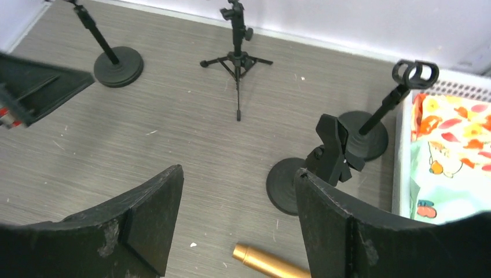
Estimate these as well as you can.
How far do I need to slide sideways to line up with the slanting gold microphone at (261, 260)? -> Right 3.4 centimeters
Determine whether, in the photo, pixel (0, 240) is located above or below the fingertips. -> Below
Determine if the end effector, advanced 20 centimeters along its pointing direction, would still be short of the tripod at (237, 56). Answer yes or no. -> Yes
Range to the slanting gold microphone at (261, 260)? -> About 40.3 centimeters
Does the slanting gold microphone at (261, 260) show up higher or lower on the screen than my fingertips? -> Lower
